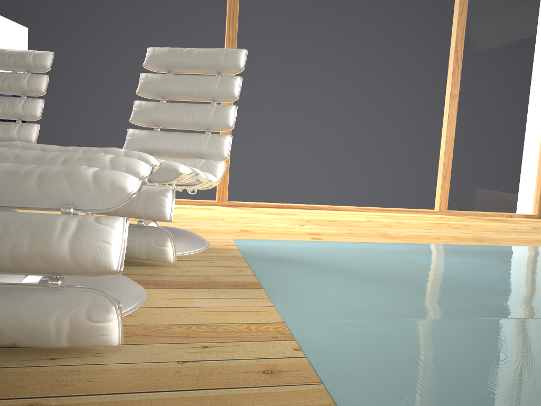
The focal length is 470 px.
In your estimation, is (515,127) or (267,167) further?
(515,127)

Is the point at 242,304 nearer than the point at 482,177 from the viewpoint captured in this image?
Yes

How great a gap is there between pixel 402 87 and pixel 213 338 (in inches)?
125

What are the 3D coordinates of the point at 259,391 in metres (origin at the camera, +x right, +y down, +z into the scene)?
(-0.02, 0.39, 0.90)

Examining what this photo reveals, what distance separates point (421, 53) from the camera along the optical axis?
382cm

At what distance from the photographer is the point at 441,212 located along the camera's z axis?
3977mm

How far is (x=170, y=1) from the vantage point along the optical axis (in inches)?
133

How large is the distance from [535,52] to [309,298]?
3.67 metres

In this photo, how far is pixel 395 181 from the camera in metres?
3.89

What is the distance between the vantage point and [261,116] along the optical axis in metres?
3.60

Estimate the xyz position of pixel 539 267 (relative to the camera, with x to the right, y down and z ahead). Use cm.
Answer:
(125, 36, 218)

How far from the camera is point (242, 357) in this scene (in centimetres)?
105

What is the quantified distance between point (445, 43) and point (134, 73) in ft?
8.18

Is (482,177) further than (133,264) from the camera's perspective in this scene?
Yes

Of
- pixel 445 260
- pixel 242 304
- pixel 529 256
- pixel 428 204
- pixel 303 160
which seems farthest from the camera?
pixel 428 204

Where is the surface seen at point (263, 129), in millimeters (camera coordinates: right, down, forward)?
(-55, -460, 3613)

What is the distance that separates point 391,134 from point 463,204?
0.91m

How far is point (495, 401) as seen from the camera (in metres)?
0.93

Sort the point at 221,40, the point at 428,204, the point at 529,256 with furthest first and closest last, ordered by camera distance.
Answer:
the point at 428,204 > the point at 221,40 > the point at 529,256

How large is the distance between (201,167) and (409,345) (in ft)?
4.34

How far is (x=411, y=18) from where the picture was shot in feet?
12.4

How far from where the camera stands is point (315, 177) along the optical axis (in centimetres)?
374

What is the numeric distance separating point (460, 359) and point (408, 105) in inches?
119
